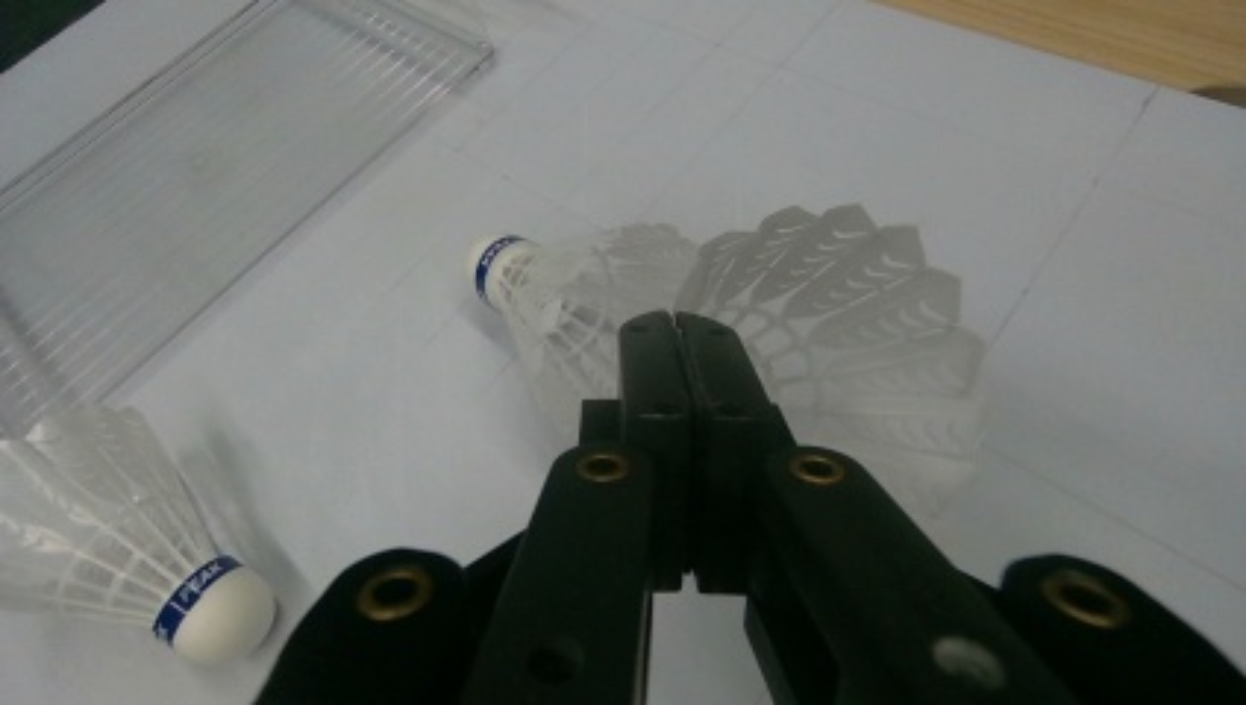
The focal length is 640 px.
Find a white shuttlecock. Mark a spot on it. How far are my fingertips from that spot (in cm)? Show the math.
Where the fingertips would meet: at (672, 389), depth ~ 11.2 cm
White shuttlecock: at (110, 556), depth ~ 16.9 cm
Ahead = object depth - fingertip depth = 16.9 - 11.2 = 5.7 cm
Right of the fingertips ~ -14.6 cm
Down from the fingertips ~ 4.8 cm
Distance = sqrt(ahead**2 + right**2 + down**2) = sqrt(5.7**2 + (-14.6)**2 + 4.8**2) = 16.4 cm
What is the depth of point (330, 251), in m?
0.256
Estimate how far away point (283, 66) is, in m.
0.320
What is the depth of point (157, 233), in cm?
27.8
